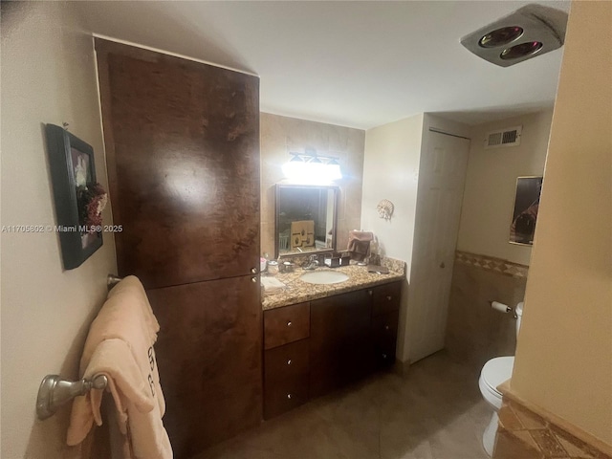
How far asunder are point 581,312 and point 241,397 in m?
1.51

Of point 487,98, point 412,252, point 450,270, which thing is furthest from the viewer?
point 450,270

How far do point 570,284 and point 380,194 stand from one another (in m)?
1.66

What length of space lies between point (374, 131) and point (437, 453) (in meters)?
2.30

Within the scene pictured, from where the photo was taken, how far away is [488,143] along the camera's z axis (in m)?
1.95

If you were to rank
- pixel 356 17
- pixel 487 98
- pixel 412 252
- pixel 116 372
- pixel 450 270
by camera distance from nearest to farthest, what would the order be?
pixel 116 372 → pixel 356 17 → pixel 487 98 → pixel 412 252 → pixel 450 270

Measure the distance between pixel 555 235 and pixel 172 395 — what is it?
63.6 inches

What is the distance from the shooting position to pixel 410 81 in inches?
50.1

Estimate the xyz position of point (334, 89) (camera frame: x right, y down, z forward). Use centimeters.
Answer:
(16, -80, 139)

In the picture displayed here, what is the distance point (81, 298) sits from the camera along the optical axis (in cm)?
67

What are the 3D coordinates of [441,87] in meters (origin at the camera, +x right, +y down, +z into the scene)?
(0.74, -0.77, 1.33)

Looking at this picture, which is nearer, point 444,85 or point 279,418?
point 444,85

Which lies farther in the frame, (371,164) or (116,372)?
(371,164)

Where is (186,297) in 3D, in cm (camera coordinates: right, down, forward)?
(-58, 33, 119)

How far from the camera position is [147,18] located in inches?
33.5

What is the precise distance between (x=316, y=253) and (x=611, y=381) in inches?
68.3

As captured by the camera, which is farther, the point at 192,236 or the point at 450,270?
the point at 450,270

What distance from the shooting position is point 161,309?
45.1 inches

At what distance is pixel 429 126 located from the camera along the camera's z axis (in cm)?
177

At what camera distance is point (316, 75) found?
1230mm

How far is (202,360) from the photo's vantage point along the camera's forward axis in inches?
49.7

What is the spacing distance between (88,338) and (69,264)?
19 centimetres

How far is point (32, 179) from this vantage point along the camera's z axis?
1.53ft
